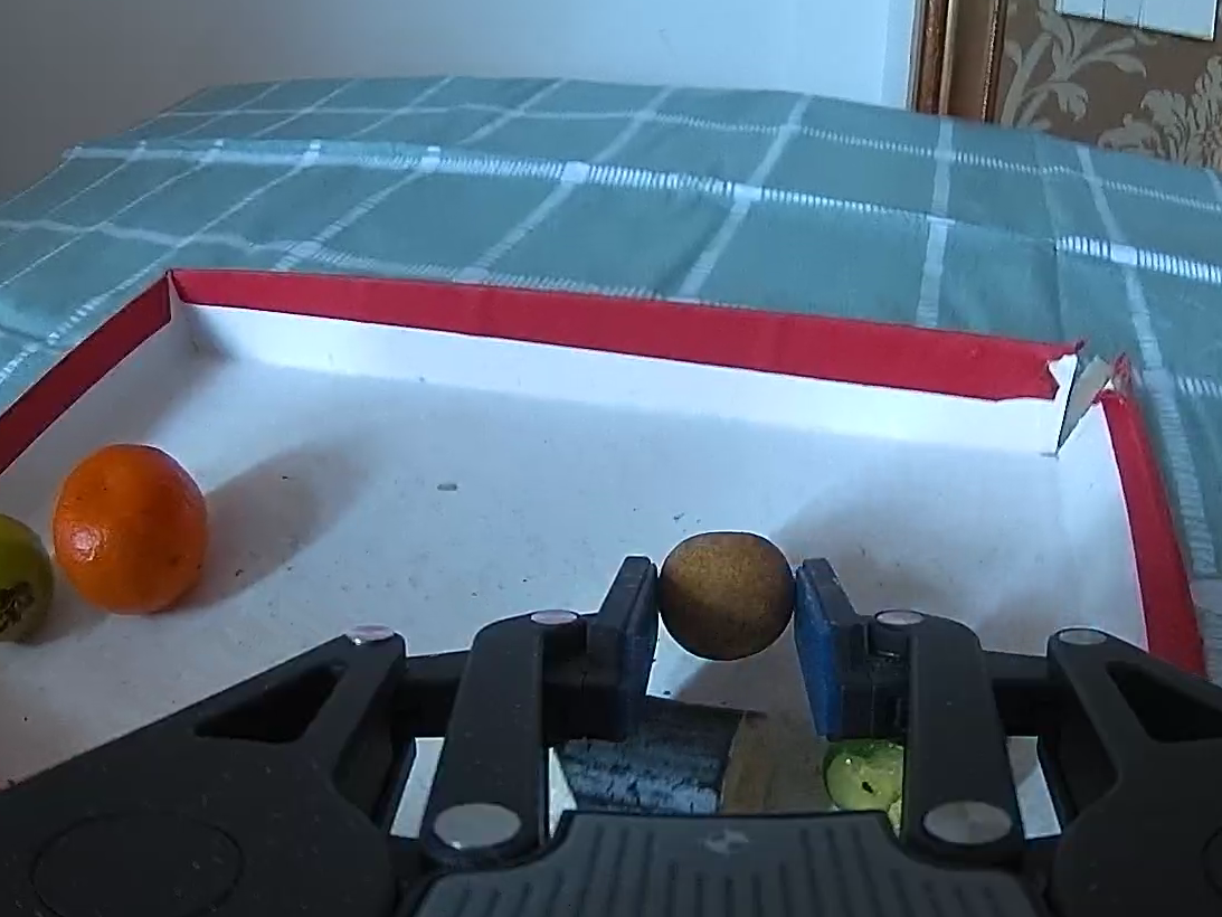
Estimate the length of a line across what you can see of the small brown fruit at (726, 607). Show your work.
True span ~ 2.1 cm
Endpoints: (726, 532), (726, 660)
Apparent span = 660 - 532 = 128 px
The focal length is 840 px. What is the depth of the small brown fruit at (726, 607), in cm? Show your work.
Distance from the camera = focal length * true span / apparent span = 840 * 2.1 / 128 = 13.8 cm
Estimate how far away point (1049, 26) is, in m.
0.666
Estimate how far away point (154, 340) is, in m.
0.250
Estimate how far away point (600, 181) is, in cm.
40.2
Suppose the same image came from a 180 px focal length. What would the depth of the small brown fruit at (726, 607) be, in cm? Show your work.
Distance from the camera = focal length * true span / apparent span = 180 * 2.1 / 128 = 3.0 cm
